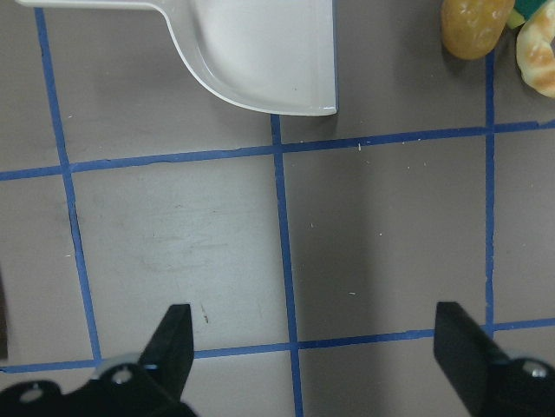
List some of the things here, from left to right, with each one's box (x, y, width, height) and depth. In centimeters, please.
- white plastic dustpan: [16, 0, 320, 116]; 43.4 cm
- toy croissant: [441, 0, 114, 98]; 38.8 cm

